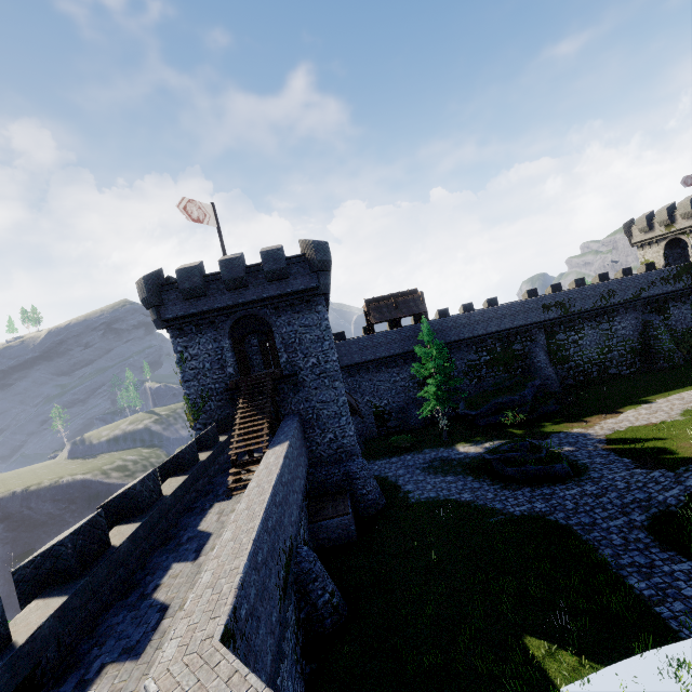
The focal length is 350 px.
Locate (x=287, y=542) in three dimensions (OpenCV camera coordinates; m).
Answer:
(-1.90, 6.32, 11.14)

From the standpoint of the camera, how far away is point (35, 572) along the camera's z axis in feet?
26.6

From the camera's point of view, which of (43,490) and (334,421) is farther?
(43,490)

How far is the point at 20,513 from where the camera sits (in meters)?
72.4

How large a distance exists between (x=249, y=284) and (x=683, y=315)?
46.4 m

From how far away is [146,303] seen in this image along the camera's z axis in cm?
2088

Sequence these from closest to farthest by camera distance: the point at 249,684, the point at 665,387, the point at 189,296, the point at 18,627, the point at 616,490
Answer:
1. the point at 249,684
2. the point at 18,627
3. the point at 616,490
4. the point at 189,296
5. the point at 665,387

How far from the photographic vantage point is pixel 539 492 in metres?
18.8

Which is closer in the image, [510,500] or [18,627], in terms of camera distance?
[18,627]

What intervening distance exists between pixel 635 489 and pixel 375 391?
2274cm

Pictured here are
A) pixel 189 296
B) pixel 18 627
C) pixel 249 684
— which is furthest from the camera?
pixel 189 296

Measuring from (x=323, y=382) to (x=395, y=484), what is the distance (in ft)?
29.1

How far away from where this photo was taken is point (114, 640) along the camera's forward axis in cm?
738

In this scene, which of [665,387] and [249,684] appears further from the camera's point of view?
[665,387]

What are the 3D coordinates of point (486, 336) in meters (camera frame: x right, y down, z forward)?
(14.80, -0.97, 36.56)

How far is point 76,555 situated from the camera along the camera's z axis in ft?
27.2

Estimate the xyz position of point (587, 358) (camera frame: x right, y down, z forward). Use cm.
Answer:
(2634, 136, 3772)

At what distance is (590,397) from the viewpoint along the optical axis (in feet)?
107

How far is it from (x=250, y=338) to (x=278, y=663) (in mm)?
24152

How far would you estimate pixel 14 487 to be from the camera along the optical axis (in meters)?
75.4

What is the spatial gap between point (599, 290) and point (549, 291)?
5250mm

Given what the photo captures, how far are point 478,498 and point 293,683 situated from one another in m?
13.2

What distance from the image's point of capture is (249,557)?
24.9ft
